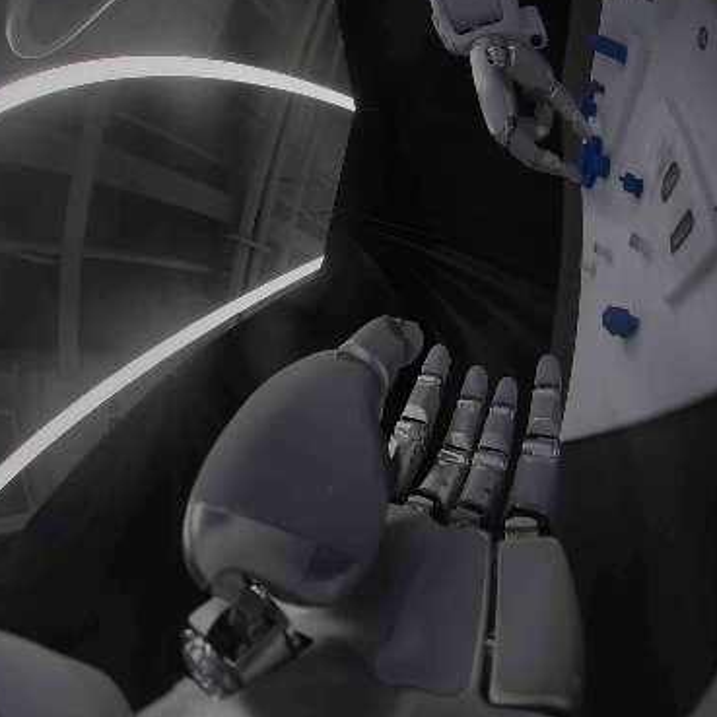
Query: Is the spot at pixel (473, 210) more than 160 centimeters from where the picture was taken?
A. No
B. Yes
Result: A. No
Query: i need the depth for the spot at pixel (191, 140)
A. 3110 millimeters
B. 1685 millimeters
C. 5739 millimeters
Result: B. 1685 millimeters
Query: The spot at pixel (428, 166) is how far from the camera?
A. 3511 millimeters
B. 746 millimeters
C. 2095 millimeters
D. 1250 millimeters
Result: D. 1250 millimeters
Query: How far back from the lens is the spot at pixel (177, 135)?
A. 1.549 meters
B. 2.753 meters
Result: A. 1.549 meters
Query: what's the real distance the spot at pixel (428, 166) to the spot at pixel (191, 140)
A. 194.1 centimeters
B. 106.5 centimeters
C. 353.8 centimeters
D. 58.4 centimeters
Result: A. 194.1 centimeters
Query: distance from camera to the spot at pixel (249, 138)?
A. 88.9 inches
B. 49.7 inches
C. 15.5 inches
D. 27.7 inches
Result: A. 88.9 inches
